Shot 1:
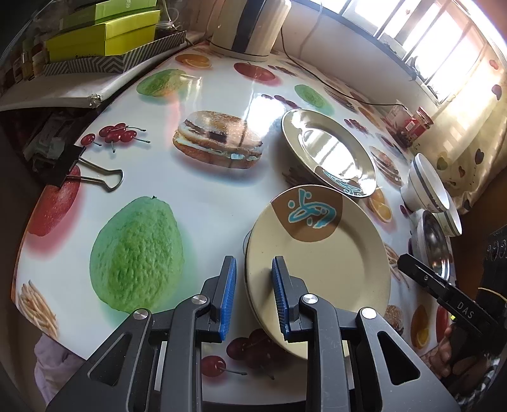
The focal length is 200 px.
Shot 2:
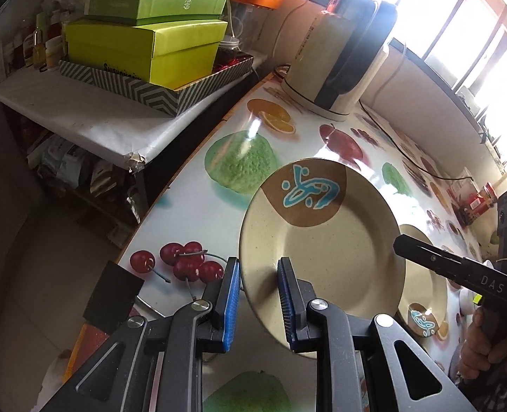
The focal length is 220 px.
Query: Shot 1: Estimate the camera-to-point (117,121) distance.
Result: 6.4 inches.
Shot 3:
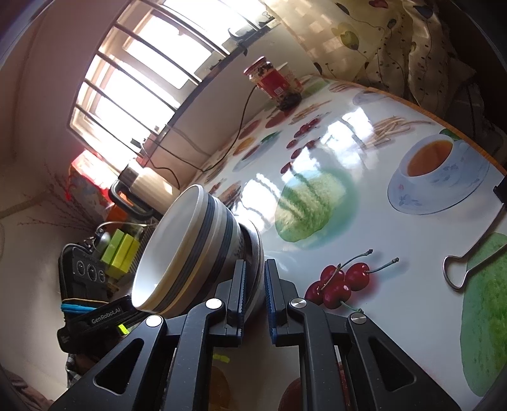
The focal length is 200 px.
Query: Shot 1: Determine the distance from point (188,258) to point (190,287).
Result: 0.8 inches.
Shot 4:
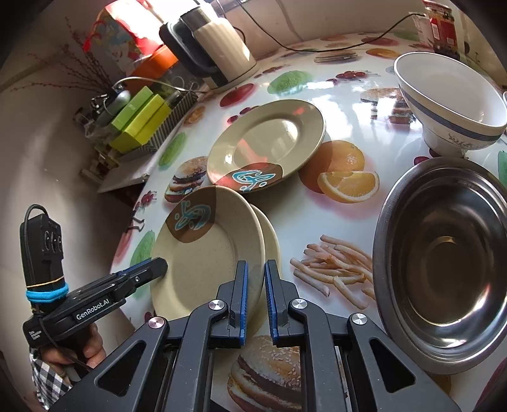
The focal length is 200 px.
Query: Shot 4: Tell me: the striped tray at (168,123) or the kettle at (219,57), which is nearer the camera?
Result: The kettle.
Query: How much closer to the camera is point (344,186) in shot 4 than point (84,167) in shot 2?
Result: 9.3 inches.
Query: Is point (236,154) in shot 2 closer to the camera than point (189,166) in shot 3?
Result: Yep.
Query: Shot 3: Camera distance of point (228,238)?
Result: 4.9 inches.
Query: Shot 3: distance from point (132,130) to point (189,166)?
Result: 12.8 inches.
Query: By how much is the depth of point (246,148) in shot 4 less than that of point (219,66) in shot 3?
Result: 10.7 inches.
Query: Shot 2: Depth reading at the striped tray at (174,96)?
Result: 8.1 inches.
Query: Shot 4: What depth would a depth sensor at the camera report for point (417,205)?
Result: 3.4 inches.
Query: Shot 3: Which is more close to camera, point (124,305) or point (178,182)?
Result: Point (124,305).
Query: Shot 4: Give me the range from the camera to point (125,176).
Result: 20.5 inches.
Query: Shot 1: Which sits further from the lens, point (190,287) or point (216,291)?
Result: Point (190,287).
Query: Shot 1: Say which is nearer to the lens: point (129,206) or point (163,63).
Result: Point (129,206).
